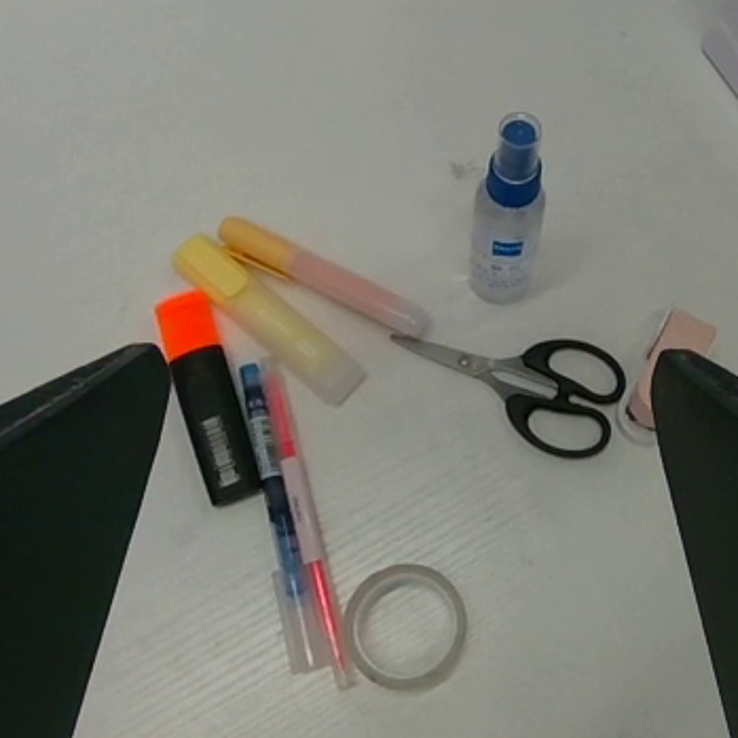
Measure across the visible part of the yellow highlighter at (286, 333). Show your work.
Physical size ~ 11.5 cm
Edges: (184, 245), (353, 392)
Size in the image = sqrt((353 - 184)**2 + (392 - 245)**2) = 224 px
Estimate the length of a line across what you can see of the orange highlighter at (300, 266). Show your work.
Physical size ~ 12.0 cm
Edges: (220, 227), (428, 329)
Size in the image = sqrt((428 - 220)**2 + (329 - 227)**2) = 232 px
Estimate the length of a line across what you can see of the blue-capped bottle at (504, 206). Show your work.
Physical size ~ 2.8 cm
Edges: (477, 203), (541, 212)
Size in the image = sqrt((541 - 477)**2 + (212 - 203)**2) = 65 px
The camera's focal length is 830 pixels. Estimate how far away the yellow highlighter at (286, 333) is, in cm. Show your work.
Depth = focal length * physical size / size in the image = 830 * 11.5 / 224 = 42.6 cm
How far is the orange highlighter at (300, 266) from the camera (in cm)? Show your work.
Depth = focal length * physical size / size in the image = 830 * 12.0 / 232 = 42.9 cm
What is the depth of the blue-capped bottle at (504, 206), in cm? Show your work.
Depth = focal length * physical size / size in the image = 830 * 2.8 / 65 = 35.8 cm
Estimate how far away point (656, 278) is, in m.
0.433
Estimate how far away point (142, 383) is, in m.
0.139
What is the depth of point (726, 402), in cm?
11.4
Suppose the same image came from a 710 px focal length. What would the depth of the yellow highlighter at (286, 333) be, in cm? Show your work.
Depth = focal length * physical size / size in the image = 710 * 11.5 / 224 = 36.5 cm
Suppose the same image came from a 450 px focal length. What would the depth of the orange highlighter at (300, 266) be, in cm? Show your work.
Depth = focal length * physical size / size in the image = 450 * 12.0 / 232 = 23.3 cm
